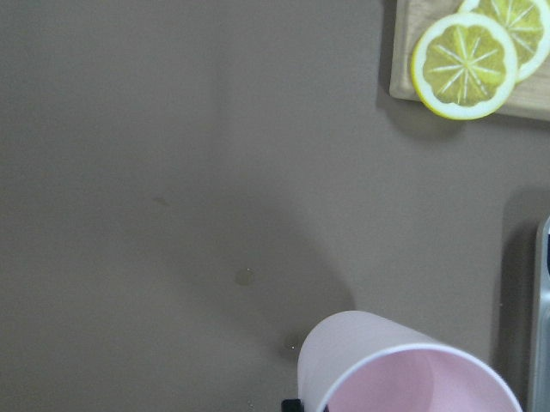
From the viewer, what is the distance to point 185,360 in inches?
8.81

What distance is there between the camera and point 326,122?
23.5 cm

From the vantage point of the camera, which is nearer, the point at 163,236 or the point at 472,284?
the point at 163,236

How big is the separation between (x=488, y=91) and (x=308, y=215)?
123mm

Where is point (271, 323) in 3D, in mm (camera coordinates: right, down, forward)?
(-2, 66, 230)

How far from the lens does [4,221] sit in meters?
0.211

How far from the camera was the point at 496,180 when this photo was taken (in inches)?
9.82

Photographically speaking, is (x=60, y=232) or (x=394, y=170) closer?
(x=60, y=232)

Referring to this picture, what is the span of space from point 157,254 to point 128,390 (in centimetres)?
7.6

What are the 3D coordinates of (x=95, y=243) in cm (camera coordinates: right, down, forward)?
(-9.8, 1.9, 21.7)

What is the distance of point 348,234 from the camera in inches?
9.31

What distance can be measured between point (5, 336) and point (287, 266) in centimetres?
15.6

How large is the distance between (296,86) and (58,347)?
0.641 ft

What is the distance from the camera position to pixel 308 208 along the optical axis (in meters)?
0.233

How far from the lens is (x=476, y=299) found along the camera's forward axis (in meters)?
0.247

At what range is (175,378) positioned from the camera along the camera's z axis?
223mm

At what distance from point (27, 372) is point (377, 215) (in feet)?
0.698

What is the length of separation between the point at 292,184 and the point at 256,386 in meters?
0.118

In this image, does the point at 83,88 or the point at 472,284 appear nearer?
the point at 83,88

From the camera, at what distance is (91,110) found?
217 mm

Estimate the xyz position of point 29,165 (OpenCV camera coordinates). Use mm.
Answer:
(-131, -23, 213)
